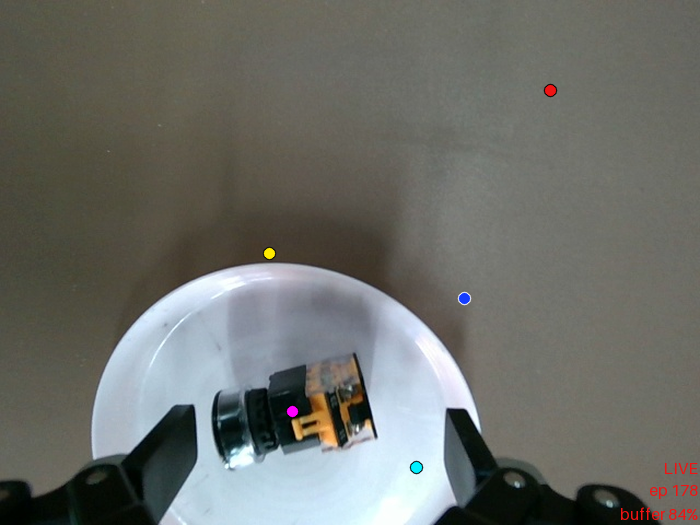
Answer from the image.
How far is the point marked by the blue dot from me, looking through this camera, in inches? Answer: That's 8.0 inches.
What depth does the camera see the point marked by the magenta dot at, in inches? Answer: Approximately 6.7 inches.
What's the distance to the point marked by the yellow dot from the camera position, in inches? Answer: I'd estimate 8.1 inches.
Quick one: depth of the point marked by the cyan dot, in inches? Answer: I'd estimate 8.3 inches.
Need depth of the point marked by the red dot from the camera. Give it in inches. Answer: 7.4 inches.
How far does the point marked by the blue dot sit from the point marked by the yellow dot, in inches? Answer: Best guess: 3.8 inches.
